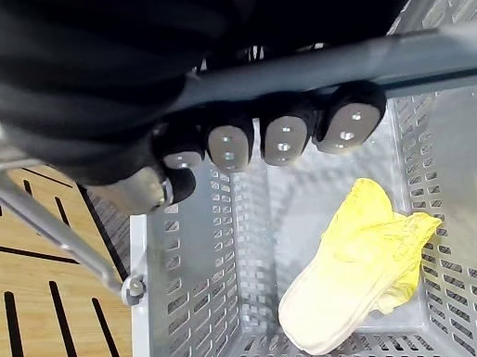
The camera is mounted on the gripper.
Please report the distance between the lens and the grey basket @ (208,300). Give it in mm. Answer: 272 mm
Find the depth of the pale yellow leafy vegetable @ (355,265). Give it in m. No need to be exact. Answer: 0.28 m
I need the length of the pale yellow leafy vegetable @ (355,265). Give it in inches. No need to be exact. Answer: 7 in
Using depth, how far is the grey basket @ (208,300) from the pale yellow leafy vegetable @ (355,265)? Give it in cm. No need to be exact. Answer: 15 cm
